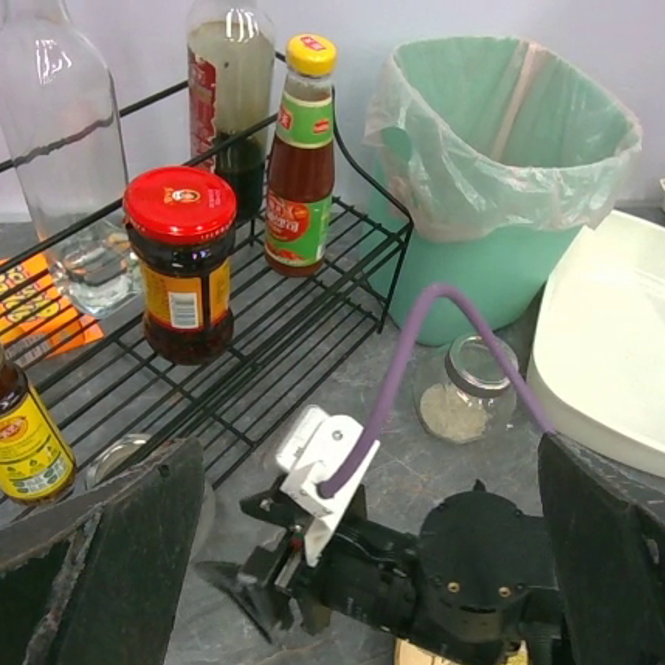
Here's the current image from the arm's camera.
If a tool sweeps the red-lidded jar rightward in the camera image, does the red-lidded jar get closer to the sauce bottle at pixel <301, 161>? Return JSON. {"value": "yes"}
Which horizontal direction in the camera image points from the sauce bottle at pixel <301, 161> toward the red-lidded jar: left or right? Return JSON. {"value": "left"}
